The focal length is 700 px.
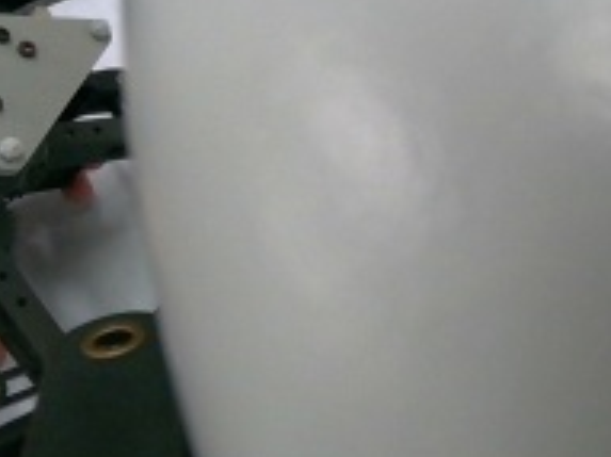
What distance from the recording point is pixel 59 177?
297mm

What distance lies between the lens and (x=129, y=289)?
30.9cm

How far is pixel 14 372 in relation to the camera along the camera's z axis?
0.246 metres

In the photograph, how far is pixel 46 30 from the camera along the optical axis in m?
0.221

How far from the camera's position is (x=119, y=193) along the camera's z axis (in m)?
0.337
